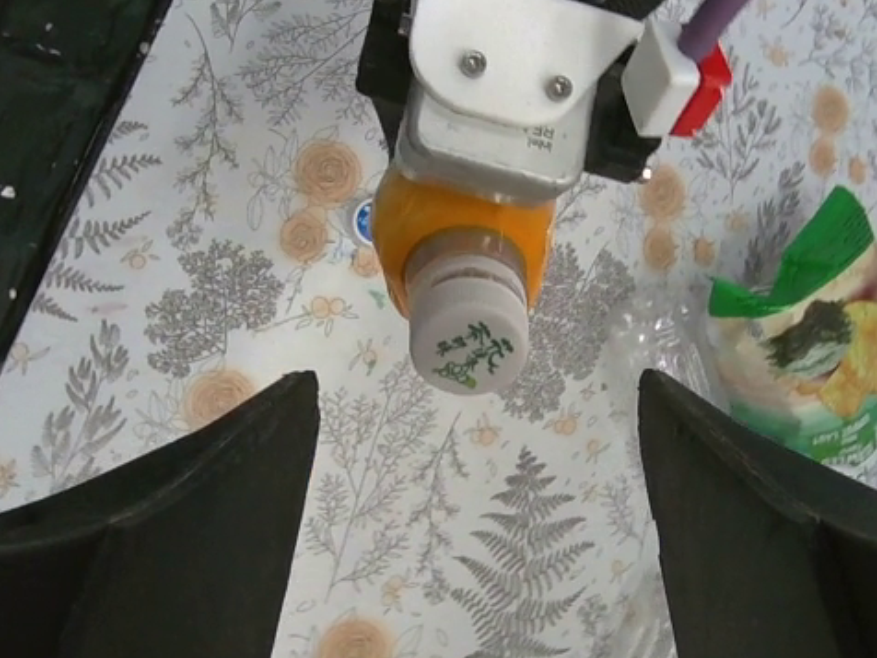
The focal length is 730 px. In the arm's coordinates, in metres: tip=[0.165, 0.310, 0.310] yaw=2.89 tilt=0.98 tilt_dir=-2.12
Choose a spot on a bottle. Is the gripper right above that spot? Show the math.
Bottle: pixel (465, 258)
Where the gripper would land: (427, 378)
Offset right in the picture ≈ 0.009 m
Offset up in the picture ≈ 0.029 m
Picture right, in the arm's axes = (cos(yaw), sin(yaw)) = (cos(2.89), sin(2.89)) = (-0.969, 0.249)
Picture up, in the arm's axes = (-sin(yaw), cos(yaw)) = (-0.249, -0.969)
Move = offset right × picture right + offset up × picture up = 0.009 × (-0.969, 0.249) + 0.029 × (-0.249, -0.969) = (-0.016, -0.026) m
Target = tip + move = (0.165, 0.310) + (-0.016, -0.026) = (0.149, 0.284) m
Distance to move = √((-0.016)² + (-0.026)²) = 0.031 m
Lined up (within 0.02 m)? 0.031 ≥ 0.02, so no
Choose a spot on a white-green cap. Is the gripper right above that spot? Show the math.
White-green cap: pixel (468, 301)
Where the gripper would land: (427, 378)
Offset right in the picture ≈ 0.008 m
Offset up in the picture ≈ 0.018 m
Picture right, in the arm's axes = (cos(yaw), sin(yaw)) = (cos(2.89), sin(2.89)) = (-0.969, 0.249)
Picture up, in the arm's axes = (-sin(yaw), cos(yaw)) = (-0.249, -0.969)
Move = offset right × picture right + offset up × picture up = 0.008 × (-0.969, 0.249) + 0.018 × (-0.249, -0.969) = (-0.012, -0.015) m
Target = tip + move = (0.165, 0.310) + (-0.012, -0.015) = (0.153, 0.295) m
Distance to move = √((-0.012)² + (-0.015)²) = 0.019 m
Lined up (within 0.02 m)? 0.019 < 0.02, so yes
